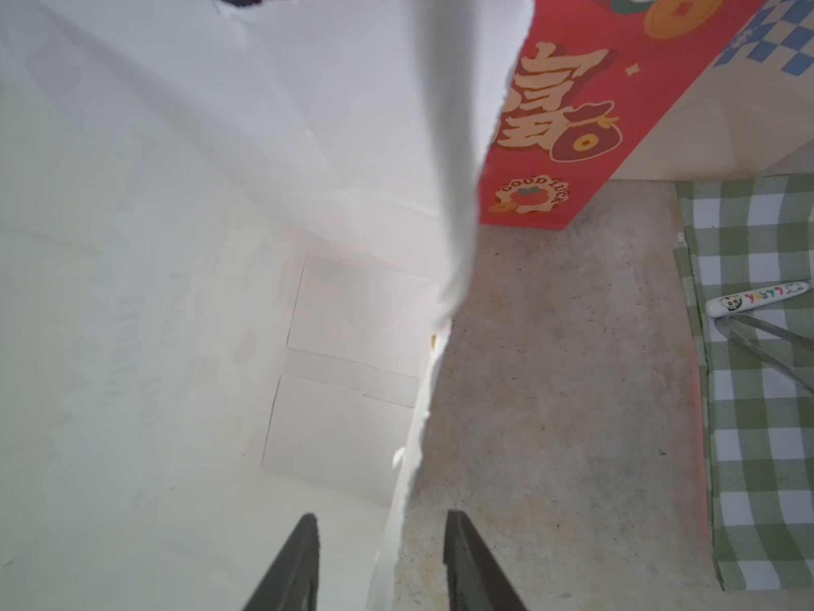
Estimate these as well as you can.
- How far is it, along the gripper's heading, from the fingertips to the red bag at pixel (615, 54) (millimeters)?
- about 136 millimeters
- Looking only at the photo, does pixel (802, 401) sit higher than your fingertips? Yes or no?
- yes
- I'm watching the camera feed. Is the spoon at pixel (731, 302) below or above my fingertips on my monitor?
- above
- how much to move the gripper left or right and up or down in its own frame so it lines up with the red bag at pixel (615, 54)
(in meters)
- right 0.107 meters, up 0.121 meters
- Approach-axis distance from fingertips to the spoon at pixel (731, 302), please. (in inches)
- about 8.3 inches
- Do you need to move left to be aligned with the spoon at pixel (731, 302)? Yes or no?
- no
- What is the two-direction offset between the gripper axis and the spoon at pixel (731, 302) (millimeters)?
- right 295 millimeters, down 28 millimeters
